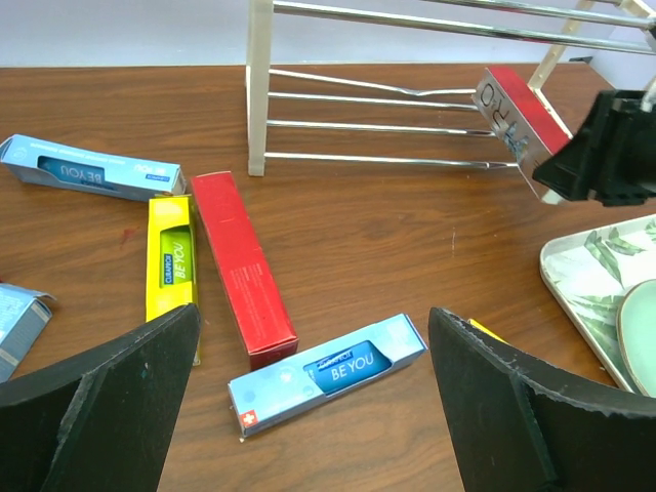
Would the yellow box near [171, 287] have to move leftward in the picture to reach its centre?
No

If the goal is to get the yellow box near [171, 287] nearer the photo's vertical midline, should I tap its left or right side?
Left

